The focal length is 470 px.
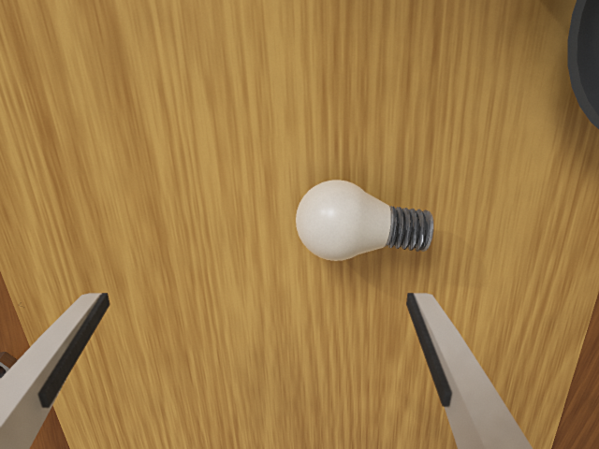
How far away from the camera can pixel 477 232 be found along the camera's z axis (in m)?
0.21

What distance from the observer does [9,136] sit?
18.5 centimetres

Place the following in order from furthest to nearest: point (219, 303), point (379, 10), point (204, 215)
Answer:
point (219, 303), point (204, 215), point (379, 10)

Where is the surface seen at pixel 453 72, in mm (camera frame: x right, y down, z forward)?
(57, -56, 175)

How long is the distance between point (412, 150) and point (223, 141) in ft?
0.25

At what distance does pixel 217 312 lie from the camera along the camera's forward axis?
0.738ft

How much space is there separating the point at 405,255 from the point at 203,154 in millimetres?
98

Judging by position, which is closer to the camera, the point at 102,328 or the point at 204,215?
the point at 204,215

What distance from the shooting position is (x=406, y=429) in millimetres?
263

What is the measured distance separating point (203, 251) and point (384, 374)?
0.372 feet

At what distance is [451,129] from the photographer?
0.606ft

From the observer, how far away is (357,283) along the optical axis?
218 mm

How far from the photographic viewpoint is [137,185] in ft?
0.64

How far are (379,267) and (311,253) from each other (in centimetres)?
3.2

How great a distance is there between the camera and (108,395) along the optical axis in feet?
0.82

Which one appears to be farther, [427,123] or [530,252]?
[530,252]

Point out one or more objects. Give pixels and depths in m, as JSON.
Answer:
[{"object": "nut", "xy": [6, 362], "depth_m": 0.234}, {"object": "bulb", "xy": [357, 223], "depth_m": 0.171}]

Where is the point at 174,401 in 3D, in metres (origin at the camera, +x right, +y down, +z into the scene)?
(-0.066, 0.094, 0.252)
